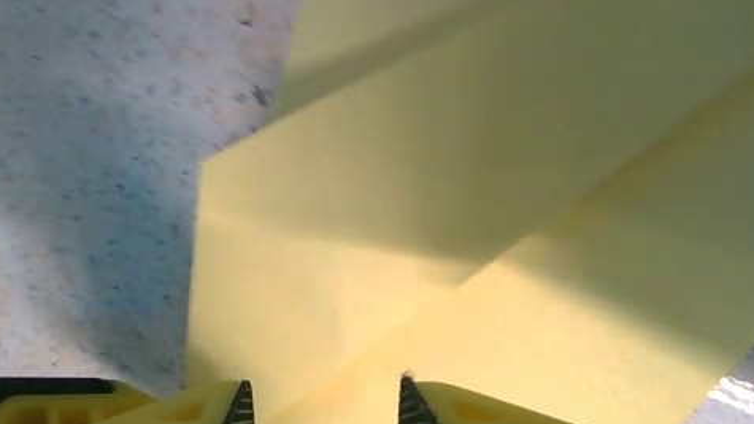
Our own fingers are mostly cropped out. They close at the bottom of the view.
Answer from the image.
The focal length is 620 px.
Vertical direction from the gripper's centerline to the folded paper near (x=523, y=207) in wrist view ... up
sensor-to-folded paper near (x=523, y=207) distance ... 0.11 m
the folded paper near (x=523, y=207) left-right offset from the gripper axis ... right 0.03 m
